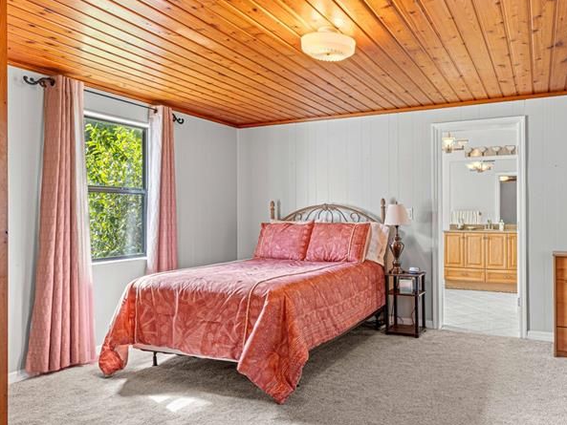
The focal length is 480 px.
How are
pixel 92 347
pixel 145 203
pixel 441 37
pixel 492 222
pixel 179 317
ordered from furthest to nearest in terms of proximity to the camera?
pixel 492 222 > pixel 145 203 > pixel 92 347 > pixel 179 317 > pixel 441 37

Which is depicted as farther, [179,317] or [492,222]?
[492,222]

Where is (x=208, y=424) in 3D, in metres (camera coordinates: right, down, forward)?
(-0.40, 1.21, 2.85)

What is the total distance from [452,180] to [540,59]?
16.2 ft

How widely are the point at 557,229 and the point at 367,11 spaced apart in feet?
9.60

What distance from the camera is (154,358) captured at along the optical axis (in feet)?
13.2

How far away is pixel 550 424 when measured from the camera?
2502mm

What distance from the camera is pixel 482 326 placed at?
4787mm

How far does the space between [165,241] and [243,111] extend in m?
1.57

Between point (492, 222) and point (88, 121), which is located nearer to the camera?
point (88, 121)

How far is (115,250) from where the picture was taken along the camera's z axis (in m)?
4.76

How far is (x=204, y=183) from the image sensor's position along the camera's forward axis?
222 inches

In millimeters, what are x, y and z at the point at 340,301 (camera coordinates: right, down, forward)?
(478, 720, 3861)

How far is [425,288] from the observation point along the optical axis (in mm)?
4785

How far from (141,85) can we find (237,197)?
6.89 feet

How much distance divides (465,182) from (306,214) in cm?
369

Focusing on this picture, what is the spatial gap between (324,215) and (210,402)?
8.91 feet

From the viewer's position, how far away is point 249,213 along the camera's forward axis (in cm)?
604

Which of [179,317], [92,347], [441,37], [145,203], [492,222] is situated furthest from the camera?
[492,222]

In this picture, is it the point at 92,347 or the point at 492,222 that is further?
the point at 492,222

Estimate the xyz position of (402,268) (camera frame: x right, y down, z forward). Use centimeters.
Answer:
(127, 60, 495)

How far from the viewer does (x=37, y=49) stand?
3464mm

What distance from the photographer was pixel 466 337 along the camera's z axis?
4.36 meters
